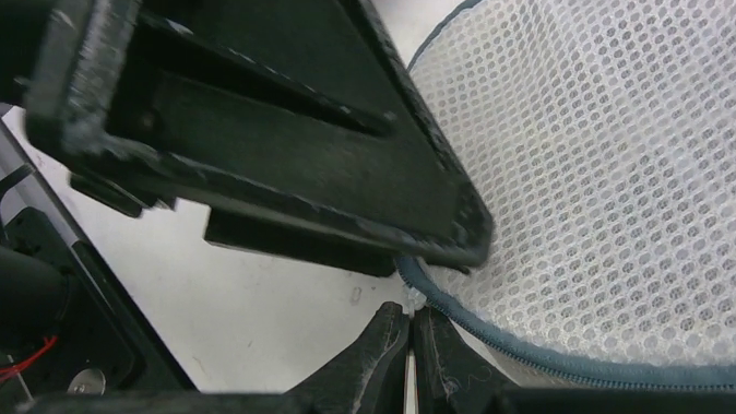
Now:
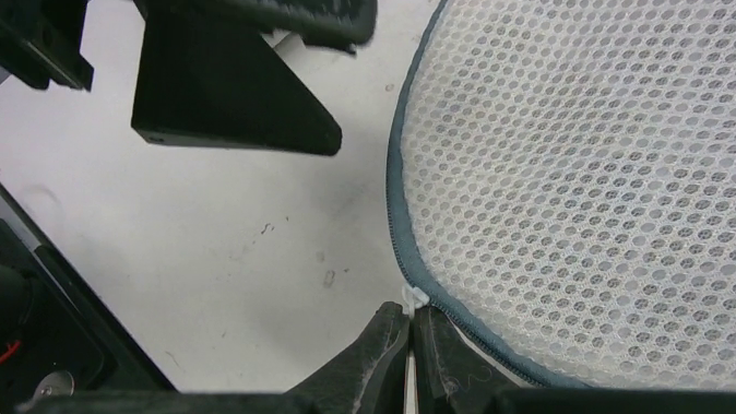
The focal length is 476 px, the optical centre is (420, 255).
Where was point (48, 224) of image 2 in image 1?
[88, 222]
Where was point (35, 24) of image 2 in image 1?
moved
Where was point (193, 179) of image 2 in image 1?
hidden
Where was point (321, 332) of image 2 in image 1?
hidden
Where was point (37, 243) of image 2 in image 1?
[75, 238]
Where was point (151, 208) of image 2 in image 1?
[185, 211]
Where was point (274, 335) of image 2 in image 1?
[299, 349]
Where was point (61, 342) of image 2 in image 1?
[96, 340]
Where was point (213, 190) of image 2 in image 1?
hidden
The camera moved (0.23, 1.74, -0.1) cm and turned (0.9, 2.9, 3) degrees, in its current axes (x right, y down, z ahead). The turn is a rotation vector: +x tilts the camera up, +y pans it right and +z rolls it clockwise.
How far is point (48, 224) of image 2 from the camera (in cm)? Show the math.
Same point in image 1: (88, 222)
Lens distortion: small
Without the rotation = (88, 222) rotated by (-0.9, -2.9, -3) degrees = (50, 247)
Disparity in y = 247 - 224 = 23 px
Pixels from centre = 247 - 255 = -8 px
Depth = (focal length * move down - pixels from centre * move ahead) / disparity = (476 * 1.74 - (-8) * (-0.1)) / 23 = (828.24 - 0.8) / 23 = 827.44 / 23 = 36.0 cm
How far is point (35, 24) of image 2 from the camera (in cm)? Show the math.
Same point in image 1: it moved, so can't triangulate
Estimated depth ≈ 11.8 cm
